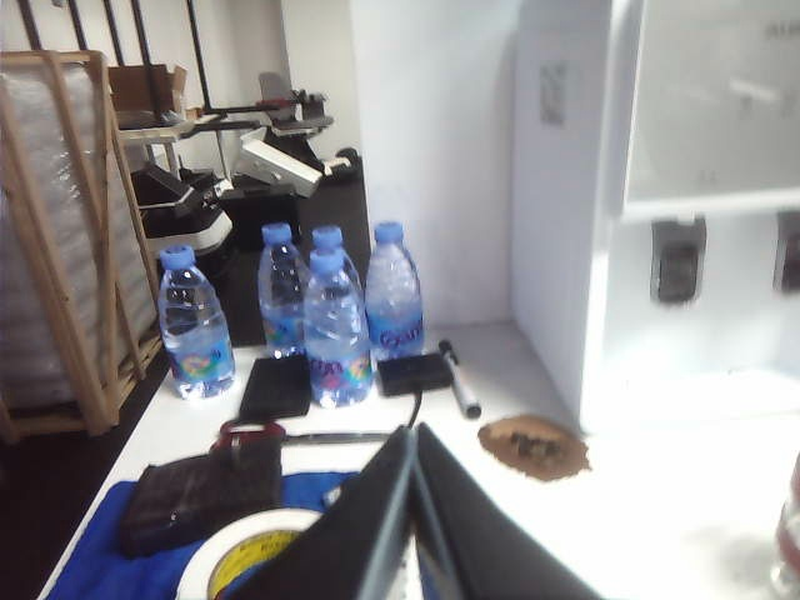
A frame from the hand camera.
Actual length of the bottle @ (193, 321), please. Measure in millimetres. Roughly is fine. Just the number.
168
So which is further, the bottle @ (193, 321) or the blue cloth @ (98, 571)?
bottle
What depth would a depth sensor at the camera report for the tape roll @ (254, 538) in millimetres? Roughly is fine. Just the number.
392
